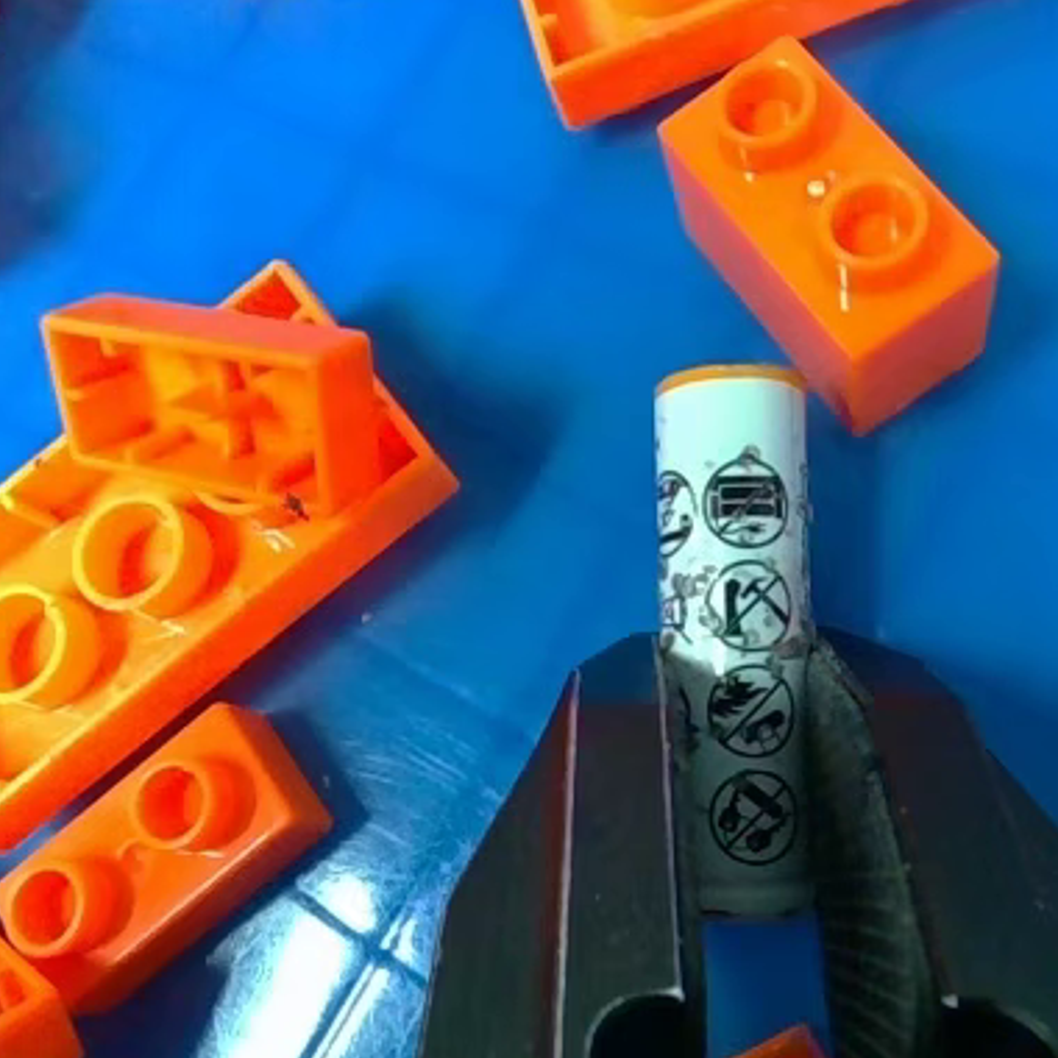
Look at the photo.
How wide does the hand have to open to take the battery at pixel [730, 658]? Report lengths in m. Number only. 0.012
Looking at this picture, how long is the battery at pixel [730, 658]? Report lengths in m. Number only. 0.046
